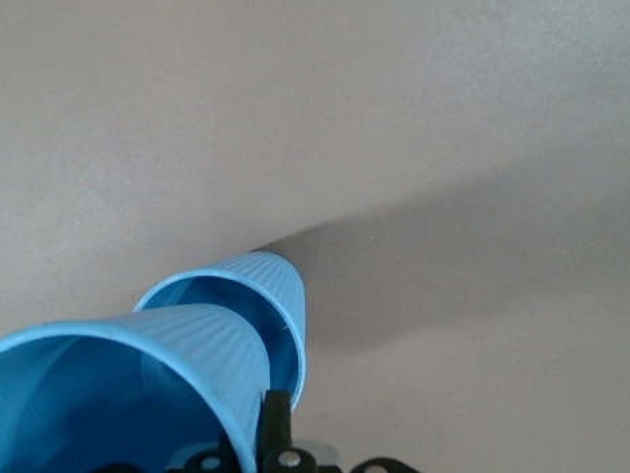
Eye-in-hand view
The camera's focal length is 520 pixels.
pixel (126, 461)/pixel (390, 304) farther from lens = pixel (390, 304)
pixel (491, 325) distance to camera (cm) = 31.8
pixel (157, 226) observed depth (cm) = 33.0
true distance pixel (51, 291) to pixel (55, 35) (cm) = 16.6
